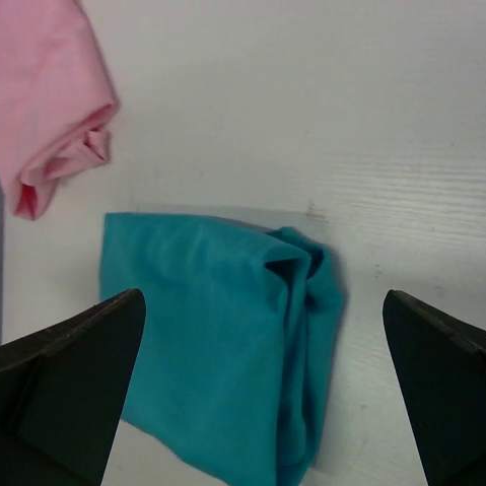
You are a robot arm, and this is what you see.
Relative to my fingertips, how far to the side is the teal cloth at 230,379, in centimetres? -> left: 1.9
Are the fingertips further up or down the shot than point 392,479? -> up
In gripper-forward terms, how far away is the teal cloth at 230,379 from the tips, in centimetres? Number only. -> 1.8
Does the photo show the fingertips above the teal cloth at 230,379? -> yes
